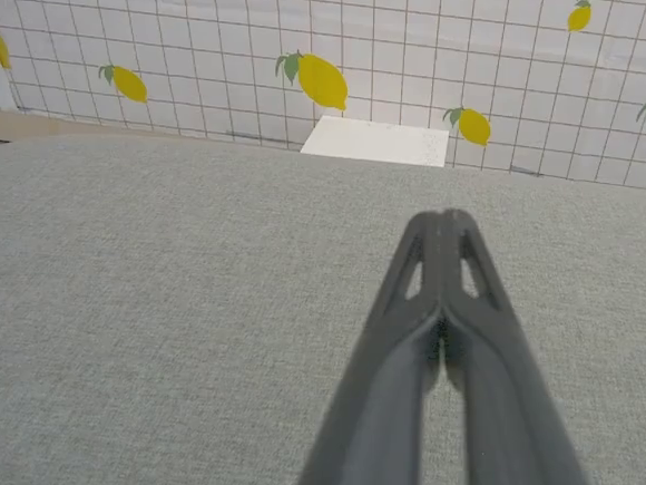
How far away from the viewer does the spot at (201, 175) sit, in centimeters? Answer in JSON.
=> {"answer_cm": 39}
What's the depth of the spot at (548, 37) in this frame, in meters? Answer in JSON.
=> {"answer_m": 0.76}
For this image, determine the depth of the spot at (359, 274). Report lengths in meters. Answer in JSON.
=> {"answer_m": 0.29}
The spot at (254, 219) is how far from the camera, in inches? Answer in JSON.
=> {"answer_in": 14}
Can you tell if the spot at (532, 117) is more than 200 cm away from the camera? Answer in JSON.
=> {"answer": false}
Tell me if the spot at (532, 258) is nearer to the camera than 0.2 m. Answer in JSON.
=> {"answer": false}
